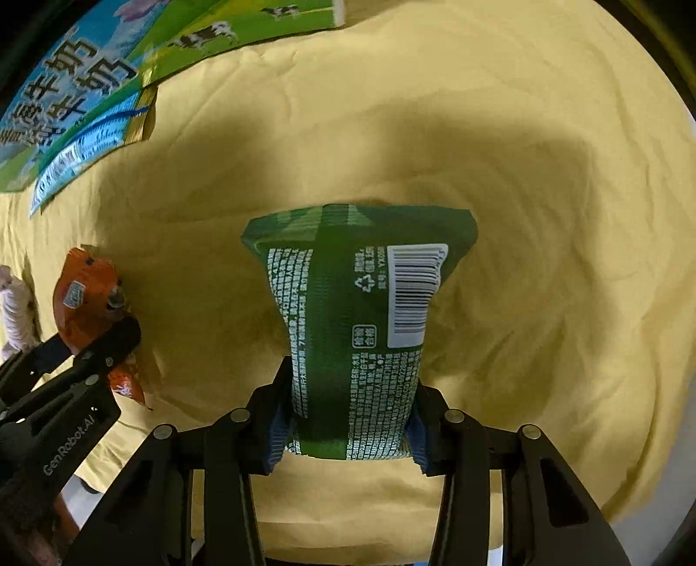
Question: Find the distance between pixel (157, 295) and the camera. Measure in mm. Roughly is fine. Spell it out.
Answer: one hundred one millimetres

Question: distance from camera to pixel (454, 156), in mm? Roughly is fine. Spell it out.
Answer: eighty-seven millimetres

Question: Compute the depth of pixel (286, 425) in camera coordinates. Measure in mm. Roughly is fine. Spell it out.
Answer: eighty-one millimetres

